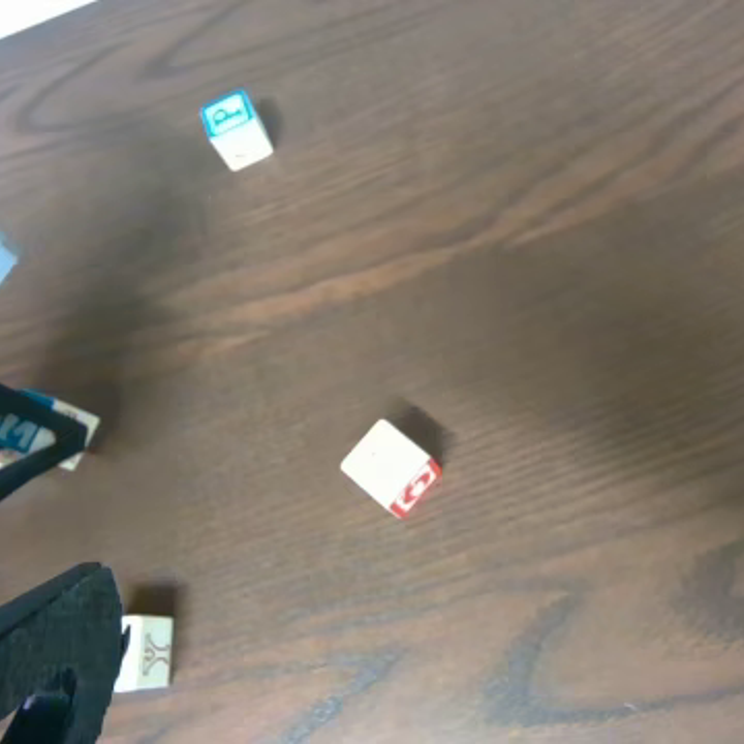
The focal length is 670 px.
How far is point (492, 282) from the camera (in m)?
0.360
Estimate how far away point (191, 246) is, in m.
0.409
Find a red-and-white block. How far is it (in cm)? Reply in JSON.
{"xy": [389, 466], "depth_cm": 30.0}
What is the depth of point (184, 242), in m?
0.411
